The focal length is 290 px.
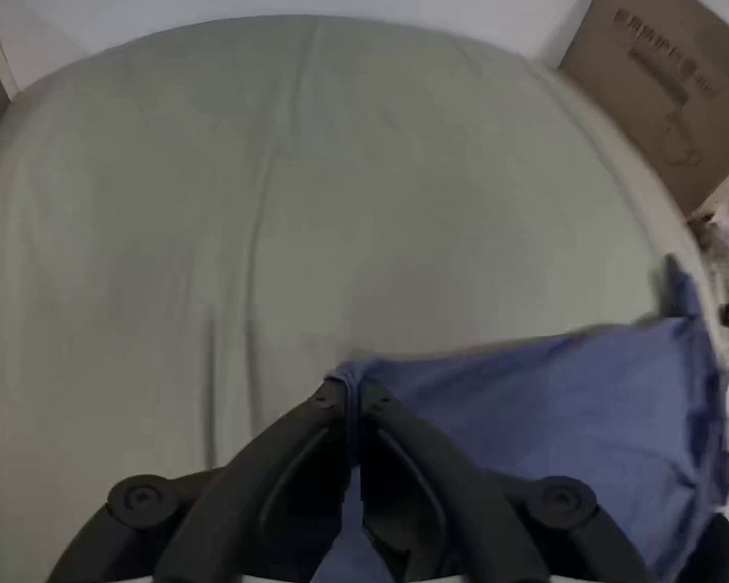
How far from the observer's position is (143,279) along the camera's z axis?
0.149 metres

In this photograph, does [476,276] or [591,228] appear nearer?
[476,276]

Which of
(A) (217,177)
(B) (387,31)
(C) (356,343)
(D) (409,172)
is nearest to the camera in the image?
(C) (356,343)

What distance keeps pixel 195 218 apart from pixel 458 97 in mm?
346

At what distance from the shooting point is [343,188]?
0.206 meters

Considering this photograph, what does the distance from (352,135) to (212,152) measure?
0.409ft

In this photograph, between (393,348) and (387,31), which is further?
(387,31)

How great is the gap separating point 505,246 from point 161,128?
0.335m

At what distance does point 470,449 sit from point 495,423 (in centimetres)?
2.3

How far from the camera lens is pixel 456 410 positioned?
160 millimetres

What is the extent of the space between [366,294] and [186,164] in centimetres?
17.9

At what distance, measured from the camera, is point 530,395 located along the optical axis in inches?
6.70

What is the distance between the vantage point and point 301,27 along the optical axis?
0.364m

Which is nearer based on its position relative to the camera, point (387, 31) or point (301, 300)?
point (301, 300)

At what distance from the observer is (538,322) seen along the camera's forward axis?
19.1cm

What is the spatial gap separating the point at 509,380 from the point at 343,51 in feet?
1.484

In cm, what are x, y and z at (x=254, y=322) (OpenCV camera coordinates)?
(-6.1, 1.8, 15.5)

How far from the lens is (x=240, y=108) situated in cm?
23.0

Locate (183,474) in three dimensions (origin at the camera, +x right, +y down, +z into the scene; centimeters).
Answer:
(-9.1, 9.8, 11.3)

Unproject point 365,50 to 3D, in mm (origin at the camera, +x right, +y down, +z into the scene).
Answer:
(6, -362, 337)

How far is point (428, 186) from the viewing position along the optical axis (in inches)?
8.80

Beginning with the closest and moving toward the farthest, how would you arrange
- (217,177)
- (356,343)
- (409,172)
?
(356,343), (217,177), (409,172)

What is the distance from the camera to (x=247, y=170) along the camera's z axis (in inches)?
7.79
